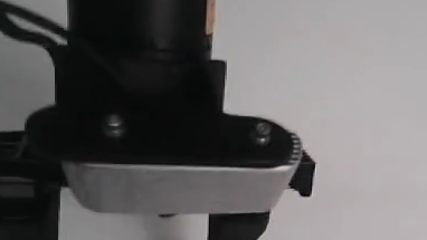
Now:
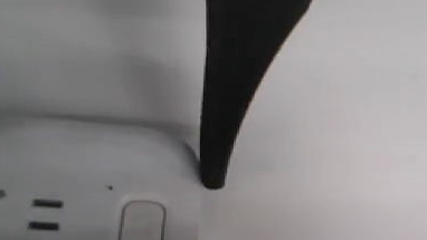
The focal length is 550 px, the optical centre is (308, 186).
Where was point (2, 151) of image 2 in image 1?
out of view
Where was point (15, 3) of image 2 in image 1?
[85, 210]
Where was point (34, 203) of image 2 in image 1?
out of view
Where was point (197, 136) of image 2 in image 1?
out of view
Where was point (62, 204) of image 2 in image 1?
out of view
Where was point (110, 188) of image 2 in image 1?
out of view
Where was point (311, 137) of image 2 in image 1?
out of view
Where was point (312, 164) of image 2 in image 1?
out of view
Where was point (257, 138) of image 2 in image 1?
out of view
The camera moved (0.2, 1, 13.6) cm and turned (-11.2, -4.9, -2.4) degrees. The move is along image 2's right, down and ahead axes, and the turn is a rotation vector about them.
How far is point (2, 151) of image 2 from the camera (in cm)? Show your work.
Same point in image 1: out of view, so can't triangulate
Estimated depth ~ 15.4 cm
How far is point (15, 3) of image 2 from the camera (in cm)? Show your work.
Same point in image 1: (85, 210)
Lens distortion: small
Without the rotation = (85, 210) rotated by (11.2, 4.9, 2.4) degrees = (137, 94)
Shift in x = 137 - 15 = 122 px
Pixels from centre = 137 - 308 = -171 px
Depth = (focal length * move right - pixels from centre * move ahead) / shift = (550 * 0.2 - (-171) * 13.6) / 122 = (110 - (-2325.6)) / 122 = 2435.6 / 122 = 20.0 cm
